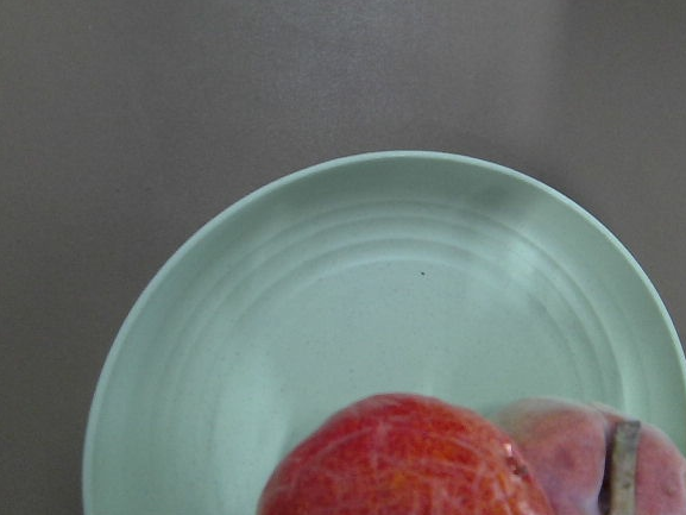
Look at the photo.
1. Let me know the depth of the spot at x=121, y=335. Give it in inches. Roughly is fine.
7 inches
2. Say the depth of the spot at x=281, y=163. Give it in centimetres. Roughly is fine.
22 centimetres
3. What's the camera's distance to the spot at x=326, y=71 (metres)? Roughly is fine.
0.22 metres
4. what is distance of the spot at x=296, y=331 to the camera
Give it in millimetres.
215 millimetres
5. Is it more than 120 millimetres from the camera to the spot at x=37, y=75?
yes
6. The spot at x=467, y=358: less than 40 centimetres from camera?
yes
